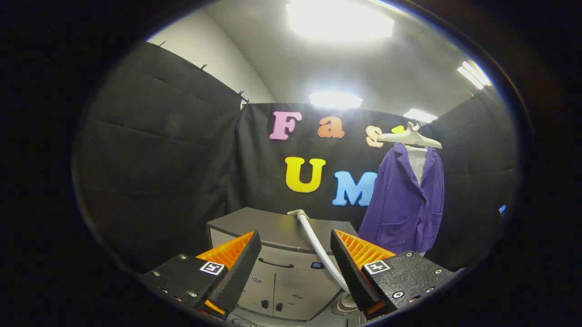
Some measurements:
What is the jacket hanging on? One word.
Hanger
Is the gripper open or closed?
It is open.
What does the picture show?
A gripper with orange-lined fingers faces a grey cabinet, a purple jacket on a pale hanger and colourful letters on a black curtain.
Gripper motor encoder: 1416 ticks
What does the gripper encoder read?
The gripper motor encoder reads 1416 ticks.
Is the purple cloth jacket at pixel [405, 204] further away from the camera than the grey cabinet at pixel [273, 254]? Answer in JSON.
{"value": true}
